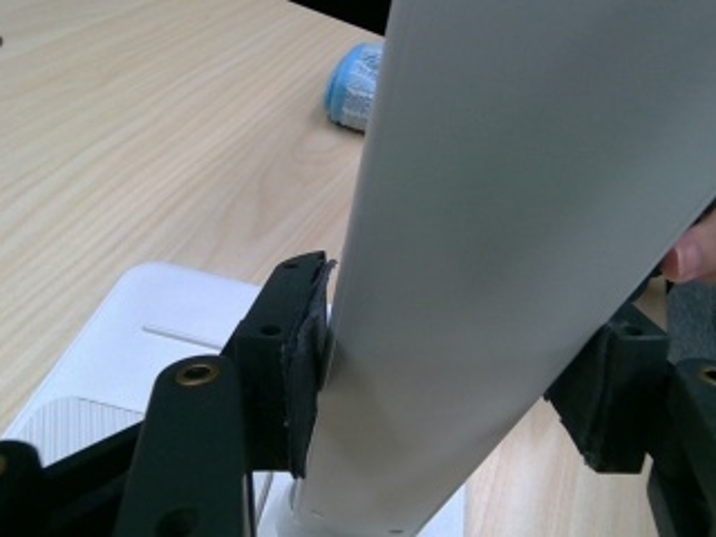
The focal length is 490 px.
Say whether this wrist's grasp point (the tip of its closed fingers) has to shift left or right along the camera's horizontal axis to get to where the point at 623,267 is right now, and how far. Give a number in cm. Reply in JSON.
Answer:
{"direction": "right", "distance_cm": 1.9}

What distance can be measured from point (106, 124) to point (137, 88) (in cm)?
4.7

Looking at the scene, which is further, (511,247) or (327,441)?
(327,441)

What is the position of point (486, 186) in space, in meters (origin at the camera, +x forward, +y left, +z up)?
(0.058, -0.016, 0.010)

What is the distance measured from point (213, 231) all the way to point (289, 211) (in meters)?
0.046

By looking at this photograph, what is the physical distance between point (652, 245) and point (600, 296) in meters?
0.011

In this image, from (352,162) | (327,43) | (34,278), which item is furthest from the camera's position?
(327,43)

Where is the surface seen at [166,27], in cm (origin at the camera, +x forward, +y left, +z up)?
(42.1, 16.2, 20.4)

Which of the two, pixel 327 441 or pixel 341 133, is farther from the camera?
pixel 341 133

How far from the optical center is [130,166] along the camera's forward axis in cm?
30.4

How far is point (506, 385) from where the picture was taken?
0.270 feet

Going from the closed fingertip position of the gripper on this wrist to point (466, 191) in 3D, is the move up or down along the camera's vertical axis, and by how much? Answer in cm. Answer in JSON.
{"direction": "up", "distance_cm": 1.7}

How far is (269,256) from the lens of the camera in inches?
10.78

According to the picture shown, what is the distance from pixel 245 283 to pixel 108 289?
67 millimetres

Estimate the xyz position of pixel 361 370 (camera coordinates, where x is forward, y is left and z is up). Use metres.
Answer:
(0.087, -0.001, -0.018)

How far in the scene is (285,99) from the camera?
0.377 m

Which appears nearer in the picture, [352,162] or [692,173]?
[692,173]

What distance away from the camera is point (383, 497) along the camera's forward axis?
131 millimetres

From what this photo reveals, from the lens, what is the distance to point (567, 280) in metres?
0.065

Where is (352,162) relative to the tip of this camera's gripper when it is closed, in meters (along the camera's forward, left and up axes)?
(0.227, 0.020, 0.082)

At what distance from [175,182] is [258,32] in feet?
0.697

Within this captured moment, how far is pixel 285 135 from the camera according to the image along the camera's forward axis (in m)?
0.348

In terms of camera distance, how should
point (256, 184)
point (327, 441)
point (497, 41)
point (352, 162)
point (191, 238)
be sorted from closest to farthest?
point (497, 41)
point (327, 441)
point (191, 238)
point (256, 184)
point (352, 162)

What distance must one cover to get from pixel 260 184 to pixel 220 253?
63mm

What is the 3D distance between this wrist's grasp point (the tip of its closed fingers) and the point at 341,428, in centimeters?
3.5

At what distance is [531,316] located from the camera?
7.0 cm

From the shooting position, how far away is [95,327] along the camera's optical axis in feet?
0.703
